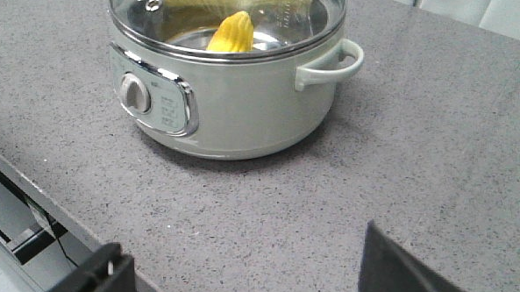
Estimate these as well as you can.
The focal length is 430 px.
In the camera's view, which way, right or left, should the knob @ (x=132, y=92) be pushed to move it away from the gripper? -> left
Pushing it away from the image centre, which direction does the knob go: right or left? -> left
